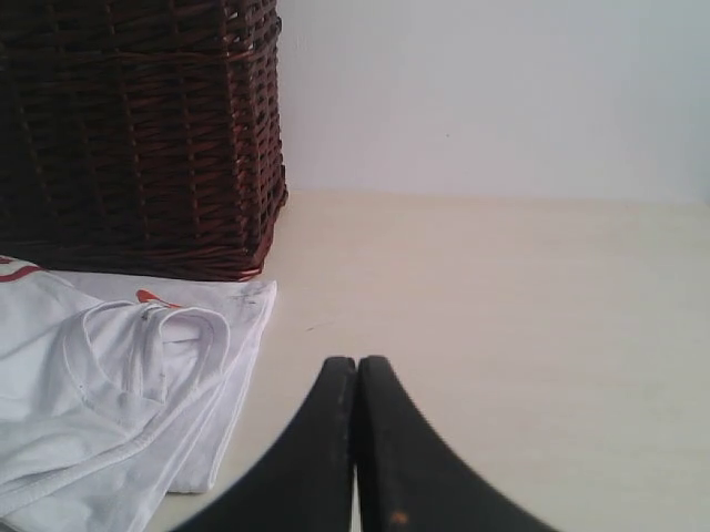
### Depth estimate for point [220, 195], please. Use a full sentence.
Judging by eye, point [220, 195] is 18.8 inches from the camera.

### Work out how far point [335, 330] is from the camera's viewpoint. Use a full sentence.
The distance from the camera to point [335, 330] is 18.1 inches.

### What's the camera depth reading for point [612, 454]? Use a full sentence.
The distance from the camera to point [612, 454] is 14.1 inches.

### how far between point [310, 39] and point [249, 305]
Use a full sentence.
The straight-line distance between point [310, 39] and point [249, 305] is 12.5 inches.

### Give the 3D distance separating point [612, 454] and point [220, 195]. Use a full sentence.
Measured in 3D, the distance from point [612, 454] to point [220, 195] is 14.0 inches.

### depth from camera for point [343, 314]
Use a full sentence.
Measured from the camera, point [343, 314] is 18.9 inches away.

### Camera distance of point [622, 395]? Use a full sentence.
Measured from the camera, point [622, 395] is 16.0 inches away.

